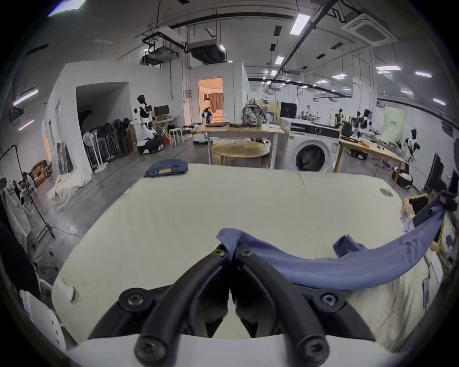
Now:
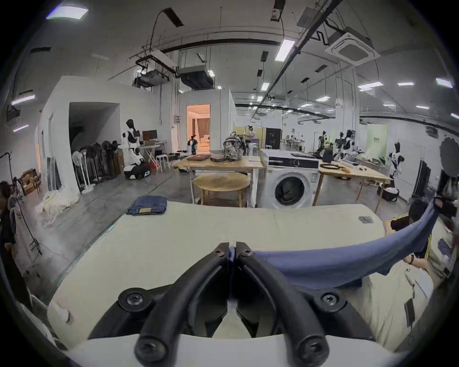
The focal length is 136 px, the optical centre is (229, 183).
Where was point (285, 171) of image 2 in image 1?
[306, 138]
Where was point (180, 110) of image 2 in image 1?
[192, 85]
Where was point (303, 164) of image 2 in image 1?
[324, 132]
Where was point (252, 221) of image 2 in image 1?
[279, 181]
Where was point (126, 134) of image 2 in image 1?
[138, 110]
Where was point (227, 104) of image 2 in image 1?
[241, 77]
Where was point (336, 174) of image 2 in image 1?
[355, 149]
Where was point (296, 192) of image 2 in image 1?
[316, 163]
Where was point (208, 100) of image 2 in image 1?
[221, 74]
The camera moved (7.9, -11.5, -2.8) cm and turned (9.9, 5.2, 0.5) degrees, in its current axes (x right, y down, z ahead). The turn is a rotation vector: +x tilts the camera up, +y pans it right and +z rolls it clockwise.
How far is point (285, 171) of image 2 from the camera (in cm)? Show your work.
Match in image 1: (306, 138)
Lens distortion: too large to triangulate
Estimated depth: about 129.9 cm
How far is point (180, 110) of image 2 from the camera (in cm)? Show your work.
Match in image 1: (192, 85)
Lens distortion: too large to triangulate
Estimated depth: about 550.2 cm
